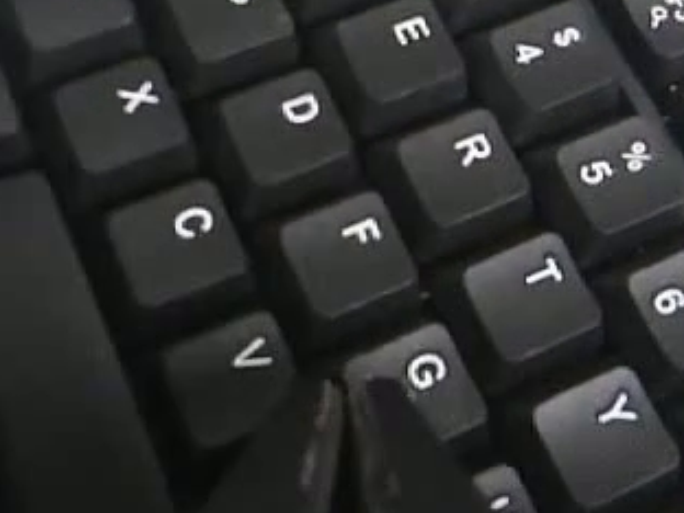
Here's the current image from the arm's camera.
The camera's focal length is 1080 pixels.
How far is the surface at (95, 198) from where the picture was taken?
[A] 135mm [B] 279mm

[A]

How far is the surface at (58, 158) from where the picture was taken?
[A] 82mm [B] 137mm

[B]

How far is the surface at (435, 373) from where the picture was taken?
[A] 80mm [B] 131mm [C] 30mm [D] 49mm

[B]

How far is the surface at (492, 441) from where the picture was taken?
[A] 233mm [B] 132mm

[B]

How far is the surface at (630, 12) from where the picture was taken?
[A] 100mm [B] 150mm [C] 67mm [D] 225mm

[B]

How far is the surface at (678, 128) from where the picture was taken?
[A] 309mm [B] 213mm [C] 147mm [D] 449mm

[C]

